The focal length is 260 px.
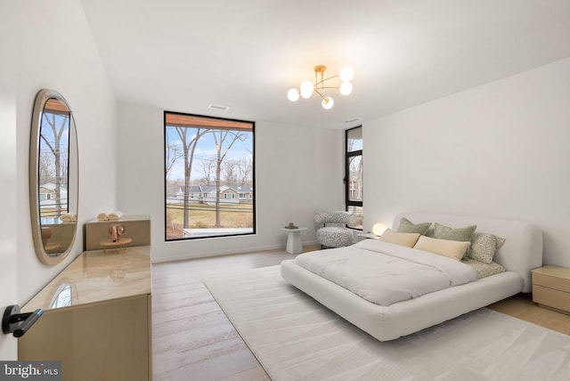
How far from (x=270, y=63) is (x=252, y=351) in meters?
2.87

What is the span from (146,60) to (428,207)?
14.8 ft

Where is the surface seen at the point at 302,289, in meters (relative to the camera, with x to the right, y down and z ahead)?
(0.20, 1.15, 3.04)

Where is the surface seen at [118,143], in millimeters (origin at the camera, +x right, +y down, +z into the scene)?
(-2784, -779, 4371)

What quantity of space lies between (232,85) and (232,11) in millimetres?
1498

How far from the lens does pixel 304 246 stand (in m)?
5.93

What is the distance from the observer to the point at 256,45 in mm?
2623

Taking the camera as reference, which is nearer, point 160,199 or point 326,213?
point 160,199

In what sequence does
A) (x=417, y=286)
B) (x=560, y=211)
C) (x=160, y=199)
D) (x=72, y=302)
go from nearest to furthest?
1. (x=72, y=302)
2. (x=417, y=286)
3. (x=560, y=211)
4. (x=160, y=199)

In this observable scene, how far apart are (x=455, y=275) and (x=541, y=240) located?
1.34 meters

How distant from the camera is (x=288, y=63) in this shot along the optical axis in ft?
9.77

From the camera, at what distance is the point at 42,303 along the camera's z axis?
4.05 feet

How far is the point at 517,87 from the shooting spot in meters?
3.28

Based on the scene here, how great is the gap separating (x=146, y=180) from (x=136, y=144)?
63 centimetres

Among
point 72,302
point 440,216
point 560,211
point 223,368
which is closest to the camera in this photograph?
point 72,302

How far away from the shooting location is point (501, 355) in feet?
6.47

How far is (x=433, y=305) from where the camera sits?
7.41ft

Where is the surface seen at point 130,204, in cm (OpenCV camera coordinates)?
(-264, 24, 448)

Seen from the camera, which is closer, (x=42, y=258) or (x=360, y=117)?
(x=42, y=258)

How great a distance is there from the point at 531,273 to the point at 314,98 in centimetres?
354

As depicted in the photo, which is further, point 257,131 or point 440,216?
point 257,131

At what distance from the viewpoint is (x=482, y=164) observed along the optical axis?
364cm

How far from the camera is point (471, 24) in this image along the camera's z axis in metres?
2.28
